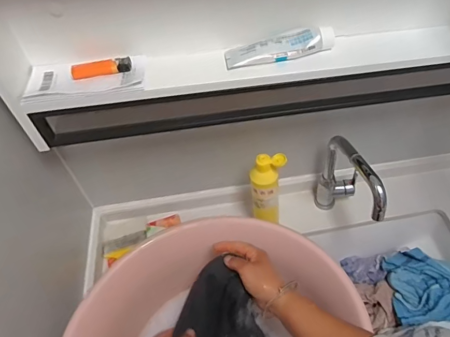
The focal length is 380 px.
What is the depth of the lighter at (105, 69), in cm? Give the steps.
Edges: (70, 73), (131, 63)
Real size ≈ 8.8 cm
Size in the image = √((131 − 70)² + (73 − 63)²) = 62 px
Distance from the camera = focal length × real size / size in the image = 380 × 8.8 / 62 = 53.9 cm
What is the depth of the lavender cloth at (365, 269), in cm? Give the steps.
Edges: (340, 260), (384, 257)
Real size ≈ 10.2 cm
Size in the image = √((384 − 340)² + (260 − 257)²) = 44 px
Distance from the camera = focal length × real size / size in the image = 380 × 10.2 / 44 = 88.1 cm
